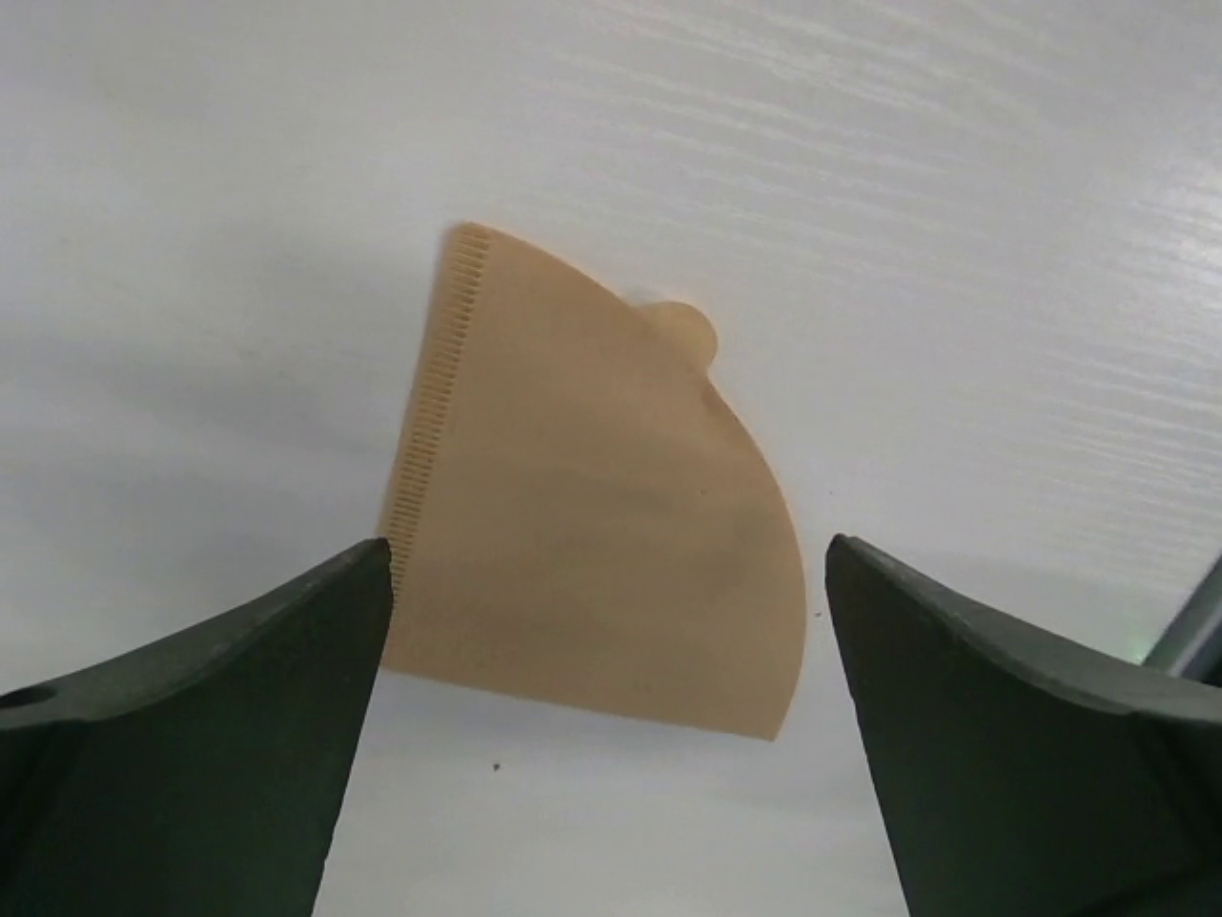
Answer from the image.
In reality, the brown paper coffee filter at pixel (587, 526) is 9 cm wide.
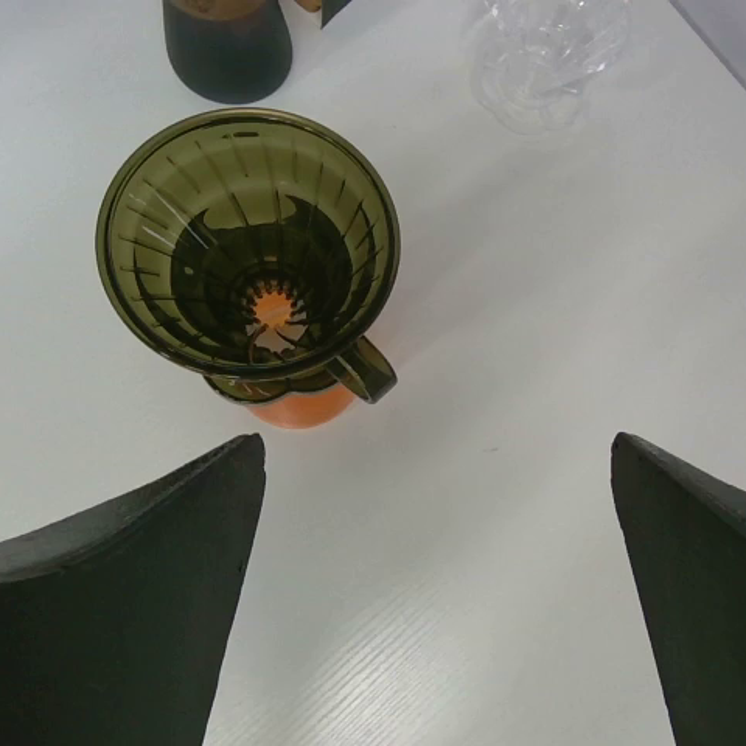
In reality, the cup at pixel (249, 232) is 10 cm wide.
